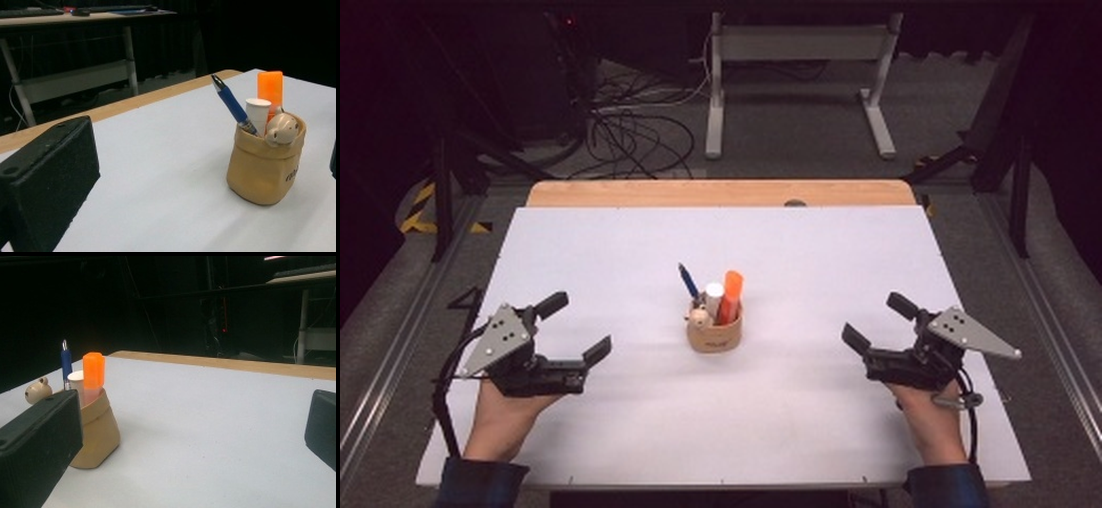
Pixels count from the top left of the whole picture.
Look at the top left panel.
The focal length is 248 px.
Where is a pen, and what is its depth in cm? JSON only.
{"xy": [230, 104], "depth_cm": 23.4}
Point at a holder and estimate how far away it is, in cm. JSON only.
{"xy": [262, 164], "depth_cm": 24.2}
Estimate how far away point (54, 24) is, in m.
1.00
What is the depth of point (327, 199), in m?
0.27
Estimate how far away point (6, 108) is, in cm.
154.0
